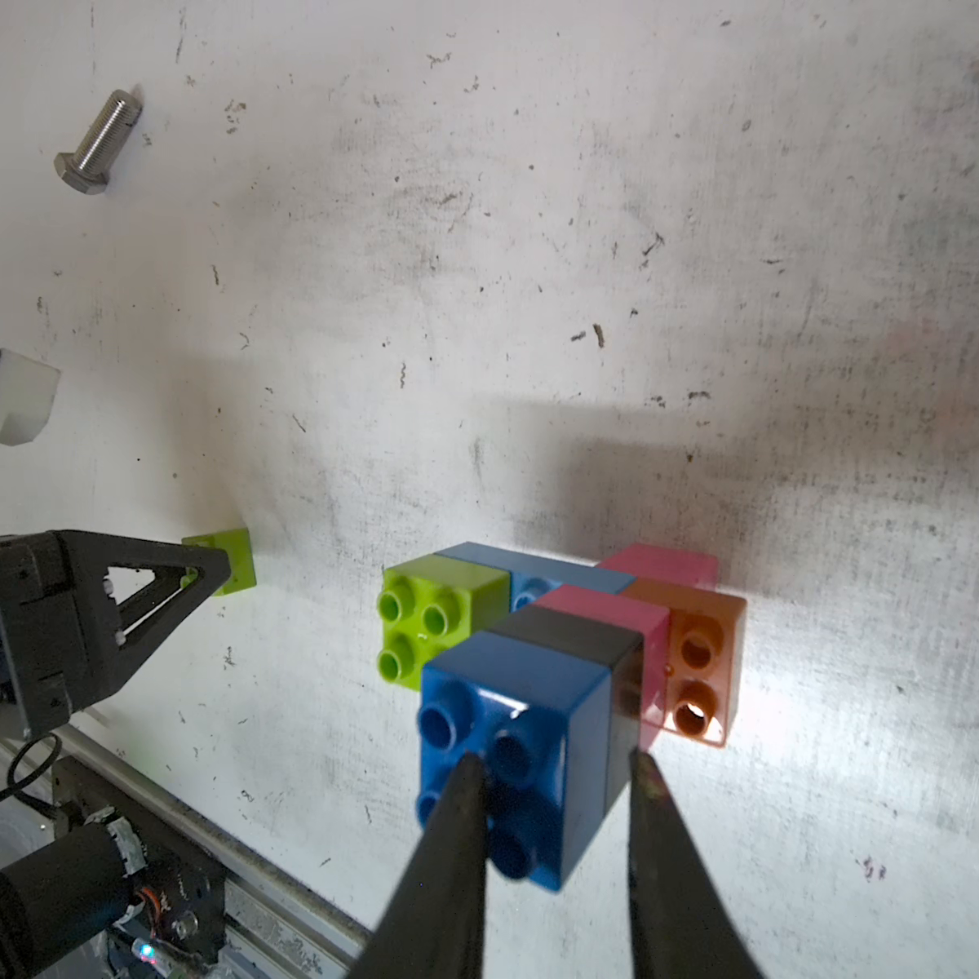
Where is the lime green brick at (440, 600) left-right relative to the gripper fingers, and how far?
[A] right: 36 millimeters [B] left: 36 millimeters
[B] left: 36 millimeters
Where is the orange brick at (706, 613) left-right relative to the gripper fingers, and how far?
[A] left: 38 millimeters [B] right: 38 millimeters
[B] right: 38 millimeters
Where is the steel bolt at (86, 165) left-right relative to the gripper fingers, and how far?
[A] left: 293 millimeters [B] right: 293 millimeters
[A] left: 293 millimeters
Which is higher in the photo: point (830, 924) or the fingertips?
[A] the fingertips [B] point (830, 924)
[A] the fingertips
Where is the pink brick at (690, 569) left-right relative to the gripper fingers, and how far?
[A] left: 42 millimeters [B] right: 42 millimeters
[B] right: 42 millimeters
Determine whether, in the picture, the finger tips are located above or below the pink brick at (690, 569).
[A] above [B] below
[B] below
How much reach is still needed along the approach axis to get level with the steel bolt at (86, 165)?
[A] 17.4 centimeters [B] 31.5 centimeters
[B] 31.5 centimeters
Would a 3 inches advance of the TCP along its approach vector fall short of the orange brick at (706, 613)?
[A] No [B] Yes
[A] No
